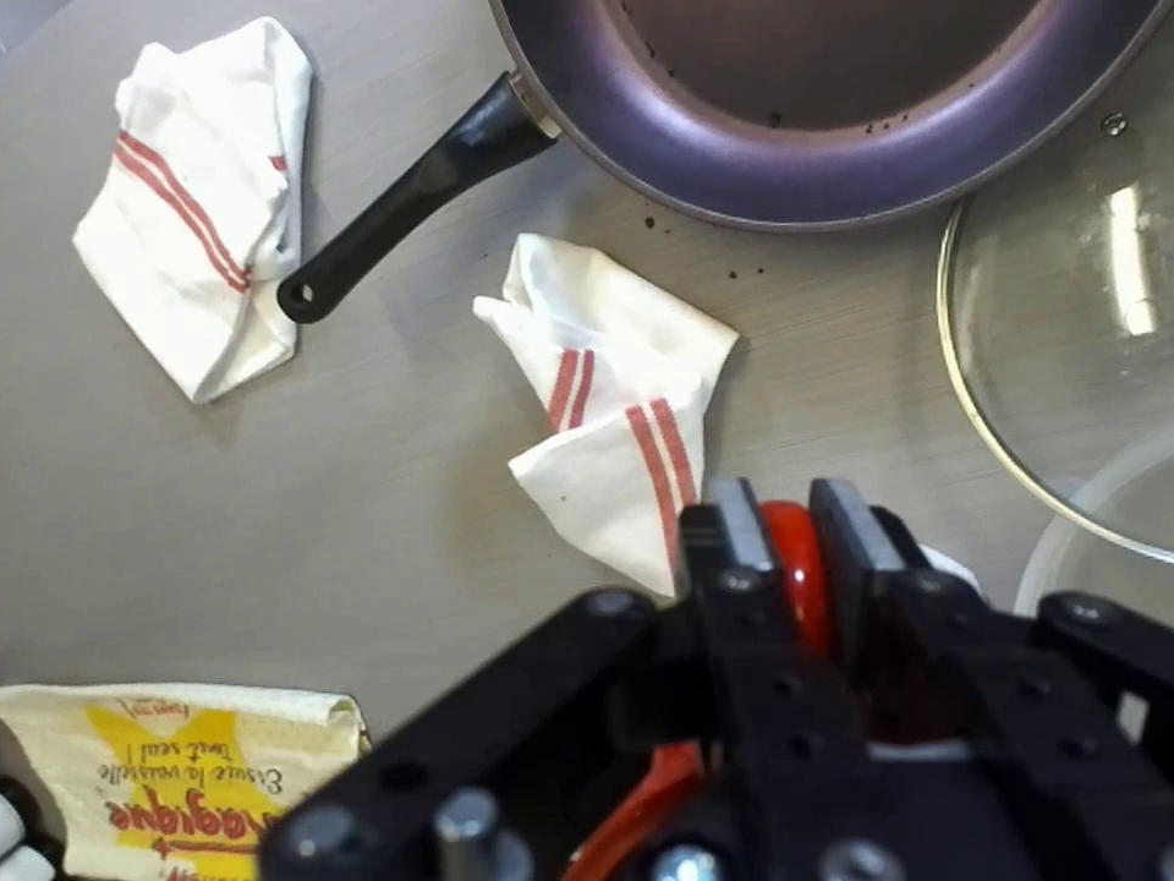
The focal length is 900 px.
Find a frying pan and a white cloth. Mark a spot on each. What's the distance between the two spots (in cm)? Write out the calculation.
Frying pan: pixel (786, 114), depth ≈ 46.1 cm
White cloth: pixel (188, 230), depth ≈ 62.2 cm
Gap in the image plane ≈ 38.4 cm
Depth gap = 62.2 - 46.1 = 16.1 cm
Distance = √(gap in the image plane² + depth gap²) = √(38.4² + 16.1²) = 41.6 cm
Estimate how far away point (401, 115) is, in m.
0.545
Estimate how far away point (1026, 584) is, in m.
0.435
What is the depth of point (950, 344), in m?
0.423
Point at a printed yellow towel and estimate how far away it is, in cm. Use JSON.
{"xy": [171, 762], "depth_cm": 93.6}
